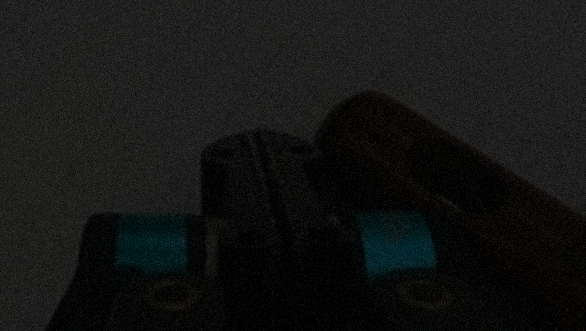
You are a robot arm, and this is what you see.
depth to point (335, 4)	126mm
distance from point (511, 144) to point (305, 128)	32mm
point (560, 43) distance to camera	116mm
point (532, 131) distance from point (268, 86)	43mm
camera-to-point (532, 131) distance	109mm
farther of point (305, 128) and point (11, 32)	point (11, 32)
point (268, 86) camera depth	120mm
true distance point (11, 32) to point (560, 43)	106mm
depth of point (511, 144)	109mm
